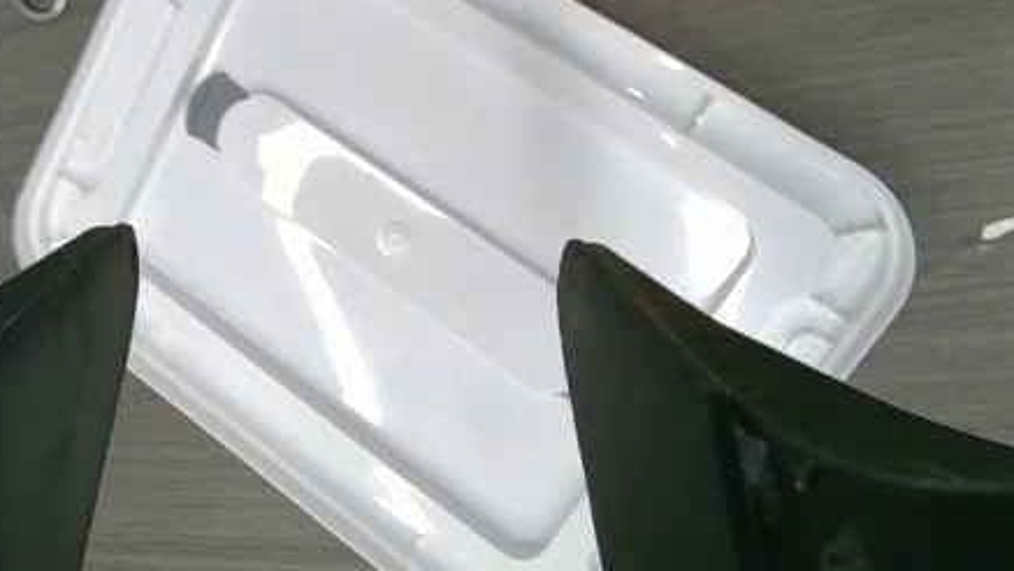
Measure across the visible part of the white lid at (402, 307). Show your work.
Physical size ~ 21.9 cm
Opposite edges: (291, 497), (581, 5)
Size in the image = sqrt((581 - 291)**2 + (497 - 5)**2) = 571 px
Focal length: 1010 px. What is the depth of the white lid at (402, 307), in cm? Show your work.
Depth = focal length * physical size / size in the image = 1010 * 21.9 / 571 = 38.7 cm
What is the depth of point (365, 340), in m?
0.387
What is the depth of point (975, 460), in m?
0.071
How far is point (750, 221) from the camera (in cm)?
32.7
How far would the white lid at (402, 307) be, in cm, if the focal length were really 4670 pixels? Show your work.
Depth = focal length * physical size / size in the image = 4670 * 21.9 / 571 = 179.1 cm
